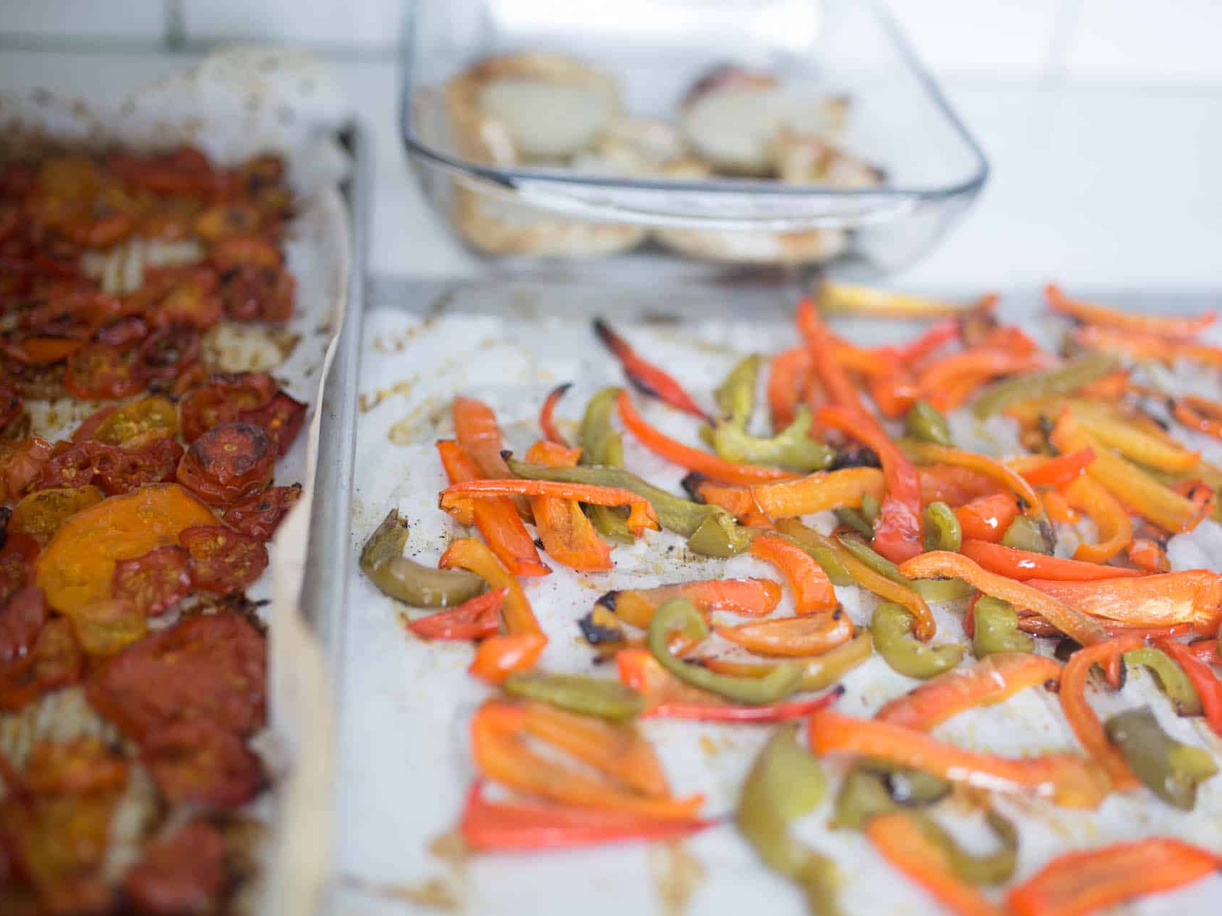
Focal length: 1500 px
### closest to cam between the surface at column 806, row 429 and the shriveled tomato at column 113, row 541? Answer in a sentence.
It's the shriveled tomato at column 113, row 541.

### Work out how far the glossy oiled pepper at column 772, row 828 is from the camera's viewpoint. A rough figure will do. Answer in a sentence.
I'd estimate 40 centimetres.

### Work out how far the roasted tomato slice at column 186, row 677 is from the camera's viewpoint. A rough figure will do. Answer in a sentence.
It's 42 centimetres away.

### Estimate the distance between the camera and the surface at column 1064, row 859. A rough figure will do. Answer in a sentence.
It's roughly 41 centimetres from the lens.

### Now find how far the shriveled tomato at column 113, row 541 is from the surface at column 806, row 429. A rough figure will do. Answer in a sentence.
The distance is about 24 centimetres.

